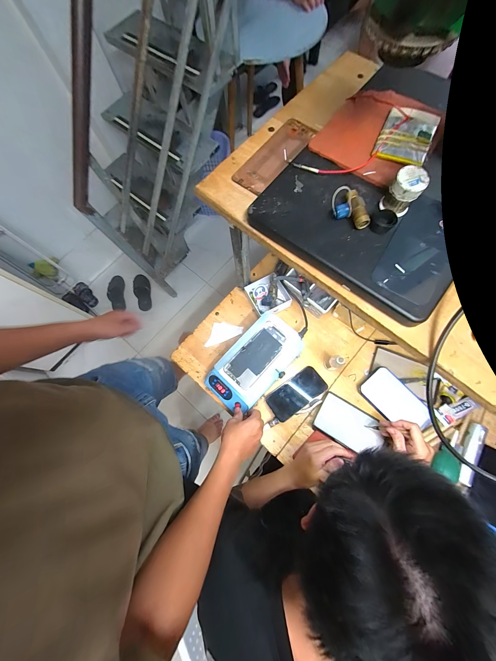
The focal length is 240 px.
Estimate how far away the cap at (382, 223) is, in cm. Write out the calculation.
Edge pixels: (370, 222), (397, 222)
True size: about 3.3 cm
Apparent size = 397 - 370 = 27 px
Depth = focal length * true size / apparent size = 240 * 3.3 / 27 = 29.3 cm
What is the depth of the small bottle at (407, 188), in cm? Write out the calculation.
Edge pixels: (421, 166), (393, 212)
True size: about 6.3 cm
Apparent size = sqrt((421 - 393)^2 + (212 - 166)^2) = 54 px
Depth = focal length * true size / apparent size = 240 * 6.3 / 54 = 28.0 cm
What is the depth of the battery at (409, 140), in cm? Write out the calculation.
Edge pixels: (415, 108), (396, 162)
True size: about 7.6 cm
Apparent size = sqrt((415 - 396)^2 + (162 - 108)^2) = 57 px
Depth = focal length * true size / apparent size = 240 * 7.6 / 57 = 32.0 cm
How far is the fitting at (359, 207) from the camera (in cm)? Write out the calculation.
Edge pixels: (350, 190), (364, 228)
True size: about 5.0 cm
Apparent size = sqrt((364 - 350)^2 + (228 - 190)^2) = 40 px
Depth = focal length * true size / apparent size = 240 * 5.0 / 40 = 30.0 cm
